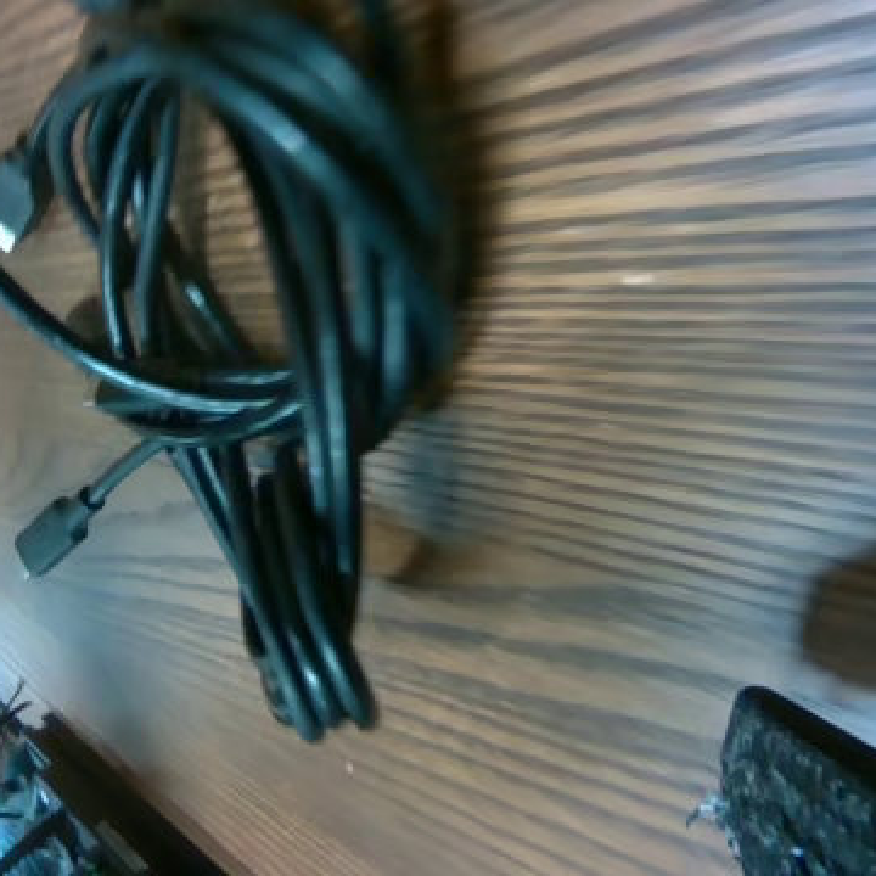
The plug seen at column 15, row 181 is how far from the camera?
20.1 centimeters
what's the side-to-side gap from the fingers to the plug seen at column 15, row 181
left by 9.1 centimeters
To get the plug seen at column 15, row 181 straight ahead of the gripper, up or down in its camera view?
up
